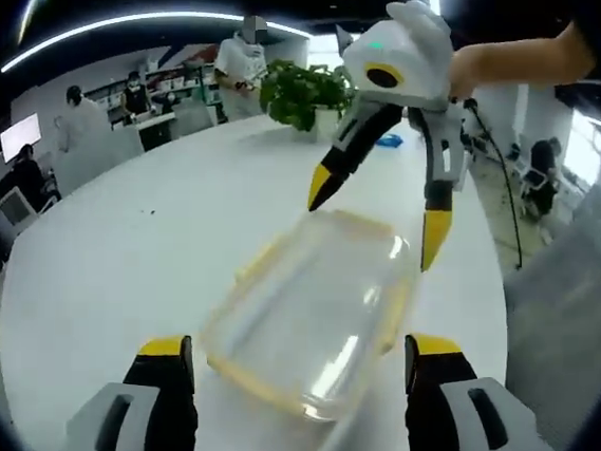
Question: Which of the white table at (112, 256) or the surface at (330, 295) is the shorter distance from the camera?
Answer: The surface at (330, 295)

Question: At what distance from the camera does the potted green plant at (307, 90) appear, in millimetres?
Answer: 573 mm

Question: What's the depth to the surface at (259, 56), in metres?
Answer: 1.237 m

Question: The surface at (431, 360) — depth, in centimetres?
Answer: 7.0 cm

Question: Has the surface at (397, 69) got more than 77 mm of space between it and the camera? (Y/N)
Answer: Y

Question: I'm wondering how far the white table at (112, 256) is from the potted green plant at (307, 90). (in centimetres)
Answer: 63.1 cm

